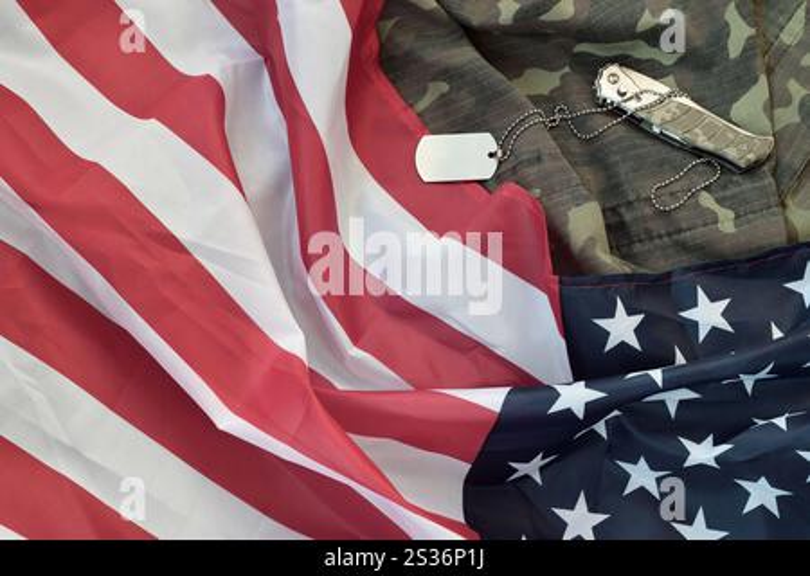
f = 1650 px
Q1. How far are the silver dog tag located at <456, 157> and the folding knife located at <681, 119> from each other? Use cm. Just the number.
A1. 14.0

Q2. How far are the spot at <346, 182> and the spot at <470, 161> from each other? Use cm. Just the number.
A2. 7.7

Q3. How far are the spot at <152, 103> and the spot at <222, 62> from each other? Use cm. Just the number.
A3. 5.1

